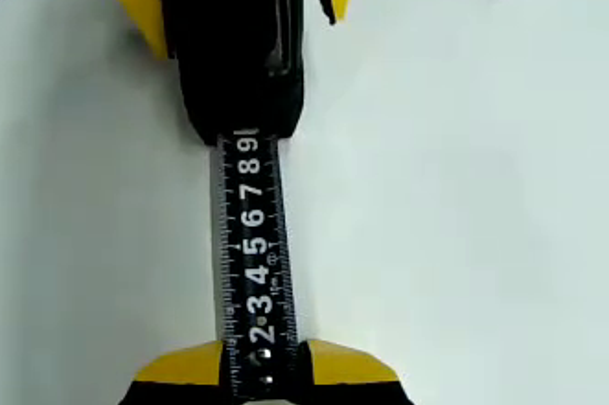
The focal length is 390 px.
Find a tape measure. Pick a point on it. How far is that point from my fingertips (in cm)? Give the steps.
Where the fingertips would meet: pixel (280, 341), depth: about 12.5 cm
Tape measure: pixel (260, 337), depth: about 11.4 cm
Forward = object depth - fingertip depth = 11.4 - 12.5 = -1.1 cm
Right of the fingertips: about -0.7 cm
Down from the fingertips: about -0.7 cm
Straight-line distance = sqrt(forward^2 + right^2 + down^2) = sqrt((-1.1)^2 + (-0.7)^2 + (-0.7)^2) = 1.5 cm
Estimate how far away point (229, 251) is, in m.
0.127
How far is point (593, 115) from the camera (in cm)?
16.4
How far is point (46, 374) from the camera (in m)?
0.119
